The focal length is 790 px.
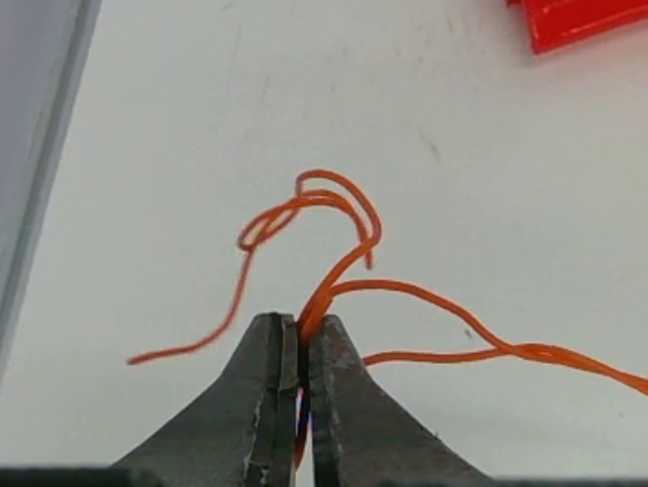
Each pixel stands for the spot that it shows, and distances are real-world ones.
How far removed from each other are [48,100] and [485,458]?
16.61 inches

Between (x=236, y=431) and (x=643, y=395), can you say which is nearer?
(x=236, y=431)

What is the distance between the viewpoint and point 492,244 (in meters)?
0.460

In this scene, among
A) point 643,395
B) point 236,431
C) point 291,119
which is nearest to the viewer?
point 236,431

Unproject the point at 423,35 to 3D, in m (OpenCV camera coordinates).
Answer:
(0.065, -0.138, 0.517)

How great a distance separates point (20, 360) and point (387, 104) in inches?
11.63

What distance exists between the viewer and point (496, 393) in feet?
1.419

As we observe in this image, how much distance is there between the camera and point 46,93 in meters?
0.610

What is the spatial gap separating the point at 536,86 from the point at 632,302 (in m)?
0.146

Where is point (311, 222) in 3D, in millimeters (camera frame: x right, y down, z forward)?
(-9, -14, 494)

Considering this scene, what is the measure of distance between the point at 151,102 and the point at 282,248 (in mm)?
156

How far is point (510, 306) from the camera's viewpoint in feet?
1.463

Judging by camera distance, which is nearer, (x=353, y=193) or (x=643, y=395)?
(x=643, y=395)

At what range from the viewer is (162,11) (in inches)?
22.91

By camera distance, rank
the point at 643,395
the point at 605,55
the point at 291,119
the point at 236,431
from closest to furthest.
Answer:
the point at 236,431, the point at 643,395, the point at 605,55, the point at 291,119

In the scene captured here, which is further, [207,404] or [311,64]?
[311,64]

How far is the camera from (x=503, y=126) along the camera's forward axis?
482 millimetres

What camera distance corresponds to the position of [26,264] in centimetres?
54.7

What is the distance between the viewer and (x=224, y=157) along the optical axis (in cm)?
52.6

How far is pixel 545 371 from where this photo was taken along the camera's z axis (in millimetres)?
430

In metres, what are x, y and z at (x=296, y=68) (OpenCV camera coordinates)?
(-0.020, -0.120, 0.535)

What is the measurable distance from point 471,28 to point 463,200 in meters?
0.121

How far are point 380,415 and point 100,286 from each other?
0.454m
